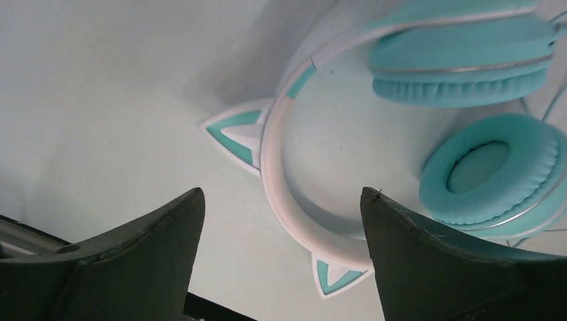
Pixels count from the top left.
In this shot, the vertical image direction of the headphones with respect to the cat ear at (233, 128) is up.
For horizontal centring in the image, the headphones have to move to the left.
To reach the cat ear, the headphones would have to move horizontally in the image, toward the left.
